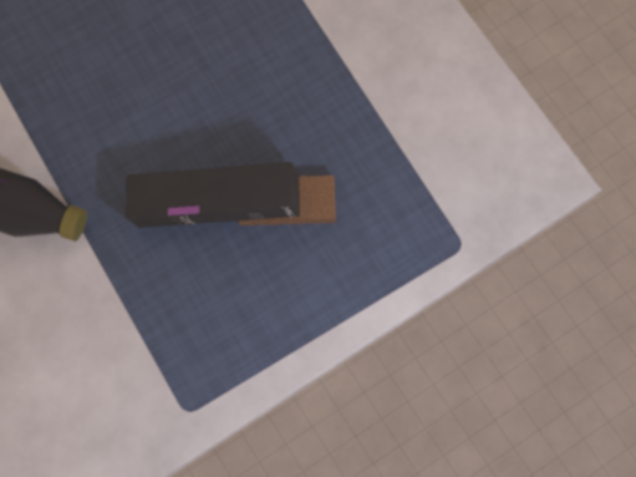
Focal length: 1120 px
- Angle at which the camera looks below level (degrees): 77°
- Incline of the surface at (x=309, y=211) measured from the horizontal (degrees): 0°
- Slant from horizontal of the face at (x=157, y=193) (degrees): 10°
